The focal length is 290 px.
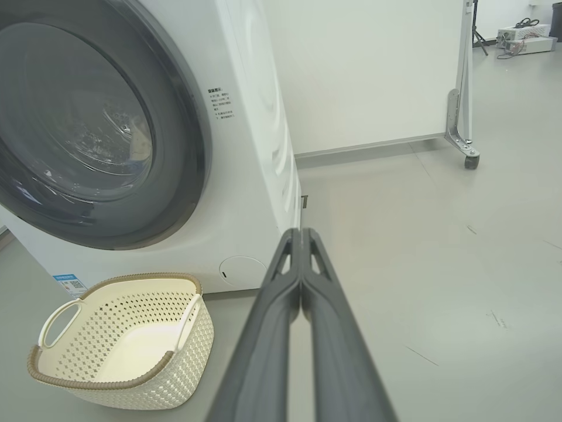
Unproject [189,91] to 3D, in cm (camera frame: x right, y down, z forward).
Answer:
(-12.9, -16.8, 42.0)

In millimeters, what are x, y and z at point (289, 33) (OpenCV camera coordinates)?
(26, -545, 923)

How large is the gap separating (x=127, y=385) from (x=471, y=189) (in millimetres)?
972

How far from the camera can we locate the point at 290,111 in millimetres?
1040

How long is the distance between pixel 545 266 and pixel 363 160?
72.3 cm

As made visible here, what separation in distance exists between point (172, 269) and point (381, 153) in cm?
93.8

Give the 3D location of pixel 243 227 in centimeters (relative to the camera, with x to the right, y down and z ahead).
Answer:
(-7.2, 3.3, 55.4)

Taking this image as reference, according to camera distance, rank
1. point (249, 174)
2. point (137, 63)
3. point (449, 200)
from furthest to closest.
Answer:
1. point (449, 200)
2. point (249, 174)
3. point (137, 63)

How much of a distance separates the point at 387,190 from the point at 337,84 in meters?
0.390

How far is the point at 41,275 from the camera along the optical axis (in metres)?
0.933

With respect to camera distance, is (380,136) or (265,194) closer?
(265,194)

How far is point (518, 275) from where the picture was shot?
563 millimetres

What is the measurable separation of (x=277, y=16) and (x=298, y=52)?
114 mm

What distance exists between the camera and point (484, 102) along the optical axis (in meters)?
1.480

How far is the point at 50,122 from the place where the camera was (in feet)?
1.745

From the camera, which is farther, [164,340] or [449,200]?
[449,200]

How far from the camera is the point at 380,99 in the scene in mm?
1001

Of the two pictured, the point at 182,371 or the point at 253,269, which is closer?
the point at 182,371

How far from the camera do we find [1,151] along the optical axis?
0.516 metres

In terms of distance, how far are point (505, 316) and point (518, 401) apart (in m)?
0.161

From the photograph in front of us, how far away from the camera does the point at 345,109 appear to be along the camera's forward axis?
1026mm

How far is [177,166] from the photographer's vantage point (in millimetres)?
462

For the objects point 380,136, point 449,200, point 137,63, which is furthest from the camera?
point 380,136
